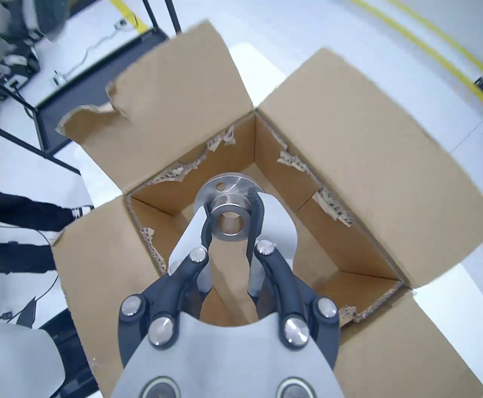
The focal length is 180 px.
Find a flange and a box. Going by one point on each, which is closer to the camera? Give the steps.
Flange: pixel (222, 186), depth ≈ 12.7 cm
Box: pixel (340, 124), depth ≈ 24.1 cm
Depths: 12.7 < 24.1
Closer: flange
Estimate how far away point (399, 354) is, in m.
0.172
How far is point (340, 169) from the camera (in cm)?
23.5
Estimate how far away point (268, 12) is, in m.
1.529
